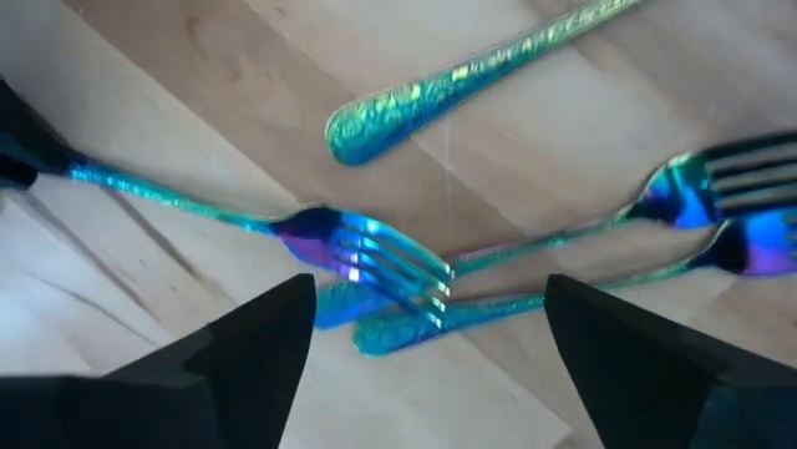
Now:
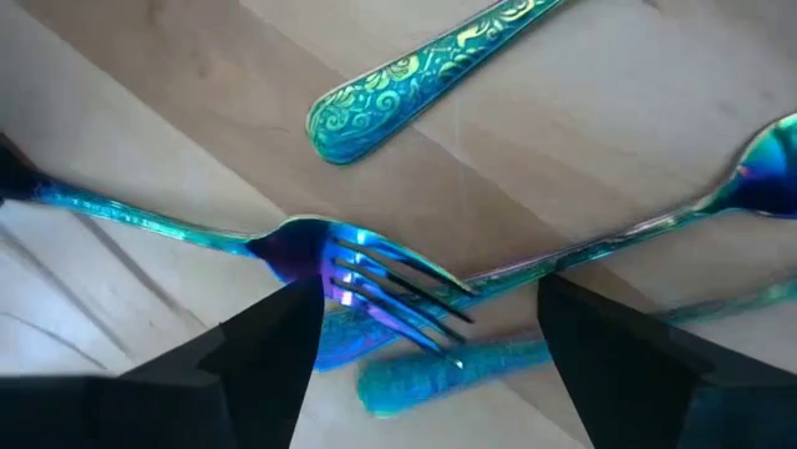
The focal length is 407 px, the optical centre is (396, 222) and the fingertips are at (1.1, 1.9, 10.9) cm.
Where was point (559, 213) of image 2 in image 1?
[518, 213]
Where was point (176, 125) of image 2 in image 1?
[207, 121]
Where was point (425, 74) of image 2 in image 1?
[424, 100]
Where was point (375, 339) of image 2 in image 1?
[370, 304]
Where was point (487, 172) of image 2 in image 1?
[467, 179]
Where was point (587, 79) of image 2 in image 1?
[545, 115]
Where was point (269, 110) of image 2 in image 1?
[291, 115]
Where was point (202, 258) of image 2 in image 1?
[224, 234]
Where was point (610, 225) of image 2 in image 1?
[555, 223]
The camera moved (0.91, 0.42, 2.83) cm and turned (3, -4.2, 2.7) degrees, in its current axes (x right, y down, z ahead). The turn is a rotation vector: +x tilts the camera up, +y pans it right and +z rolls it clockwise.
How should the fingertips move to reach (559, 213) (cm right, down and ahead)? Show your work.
In image 1: (518, 213)
Lens distortion: small
With the camera's turn undone = (518, 213) rotated by (-3, 4.2, -2.7) degrees = (551, 228)
Shift in y = 228 - 213 = 15 px
Pixels from centre = 228 - 222 = 6 px
Depth = (focal length * move down - pixels from centre * move ahead) / shift = (407 * 0.42 - 6 * 2.83) / 15 = (170.94 - 16.98) / 15 = 153.96 / 15 = 10.3 cm
Right of the camera = (x - centre x) * depth / focal length = (559 - 396) * 10.3 / 407 = 4.1 cm
Down from the camera = (y - centre y) * depth / focal length = (213 - 222) * 10.3 / 407 = -0.2 cm
From the fingertips = (right, down, depth) - fingertips = (4.1, -0.2, 10.3) - (1.1, 1.9, 10.9) = (3.0, -2.1, -0.6) cm
Between the fingers? no
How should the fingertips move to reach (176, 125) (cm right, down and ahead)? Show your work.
In image 1: (207, 121)
Lens distortion: small
With the camera's turn undone = (207, 121) rotated by (-3, 4.2, -2.7) degrees = (240, 154)
Shift in x = 240 - 176 = 64 px
Pixels from centre = 240 - 396 = -156 px
Depth = (focal length * move right - pixels from centre * move ahead) / shift = (407 * 0.91 - (-156) * 2.83) / 64 = (370.37 - (-441.48)) / 64 = 811.85 / 64 = 12.7 cm
Right of the camera = (x - centre x) * depth / focal length = (176 - 396) * 12.7 / 407 = -6.9 cm
Down from the camera = (y - centre y) * depth / focal length = (125 - 222) * 12.7 / 407 = -3.0 cm
From the fingertips = (right, down, depth) - fingertips = (-6.9, -3.0, 12.7) - (1.1, 1.9, 10.9) = (-8.0, -4.9, 1.8) cm
Between the fingers? no
